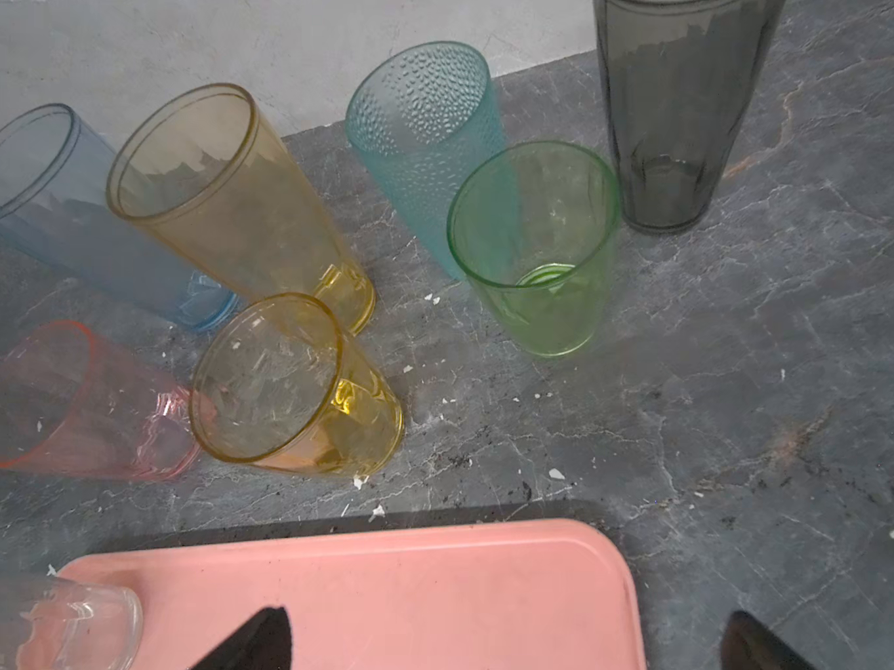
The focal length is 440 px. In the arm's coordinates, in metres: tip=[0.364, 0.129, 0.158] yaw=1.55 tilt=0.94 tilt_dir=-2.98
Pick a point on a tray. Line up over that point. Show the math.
Tray: pixel (468, 657)
Where the gripper would land: (569, 614)
Offset right in the picture ≈ -0.053 m
Offset up in the picture ≈ -0.018 m
Picture right, in the arm's axes = (cos(yaw), sin(yaw)) = (cos(1.55), sin(1.55)) = (0.021, 1.000)
Picture up, in the arm's axes = (-sin(yaw), cos(yaw)) = (-1.000, 0.021)
Move = offset right × picture right + offset up × picture up = -0.053 × (0.021, 1.000) + (-0.018) × (-1.000, 0.021) = (0.017, -0.053) m
Target = tip + move = (0.364, 0.129) + (0.017, -0.053) = (0.381, 0.076) m
Length of the move = √(0.017² + (-0.053)²) = 0.056 m
Lined up to begin with (within 0.02 m)? 0.056 ≥ 0.02, so no
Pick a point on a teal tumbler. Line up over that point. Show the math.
Teal tumbler: pixel (424, 99)
Where the gripper would land: (569, 614)
Offset right in the picture ≈ -0.056 m
Offset up in the picture ≈ 0.254 m
Picture right, in the arm's axes = (cos(yaw), sin(yaw)) = (cos(1.55), sin(1.55)) = (0.021, 1.000)
Picture up, in the arm's axes = (-sin(yaw), cos(yaw)) = (-1.000, 0.021)
Move = offset right × picture right + offset up × picture up = -0.056 × (0.021, 1.000) + 0.254 × (-1.000, 0.021) = (-0.255, -0.051) m
Target = tip + move = (0.364, 0.129) + (-0.255, -0.051) = (0.109, 0.078) m
Length of the move = √((-0.255)² + (-0.051)²) = 0.260 m
Lined up to begin with (within 0.02 m)? 0.260 ≥ 0.02, so no
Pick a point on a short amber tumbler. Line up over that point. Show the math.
Short amber tumbler: pixel (328, 430)
Where the gripper would land: (569, 614)
Offset right in the picture ≈ -0.101 m
Offset up in the picture ≈ 0.075 m
Picture right, in the arm's axes = (cos(yaw), sin(yaw)) = (cos(1.55), sin(1.55)) = (0.021, 1.000)
Picture up, in the arm's axes = (-sin(yaw), cos(yaw)) = (-1.000, 0.021)
Move = offset right × picture right + offset up × picture up = -0.101 × (0.021, 1.000) + 0.075 × (-1.000, 0.021) = (-0.077, -0.099) m
Target = tip + move = (0.364, 0.129) + (-0.077, -0.099) = (0.287, 0.030) m
Length of the move = √((-0.077)² + (-0.099)²) = 0.125 m
Lined up to begin with (within 0.02 m)? 0.125 ≥ 0.02, so no
